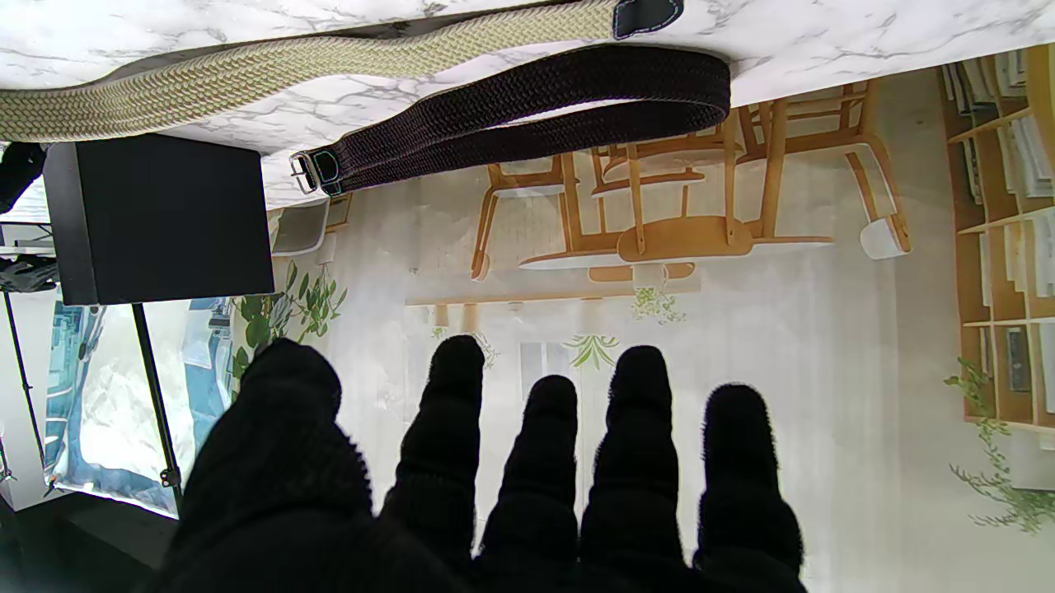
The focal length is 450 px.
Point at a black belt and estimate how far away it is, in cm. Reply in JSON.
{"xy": [448, 134], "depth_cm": 35.6}
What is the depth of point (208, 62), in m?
0.265
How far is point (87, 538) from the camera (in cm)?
228.1
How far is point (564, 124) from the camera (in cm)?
38.5
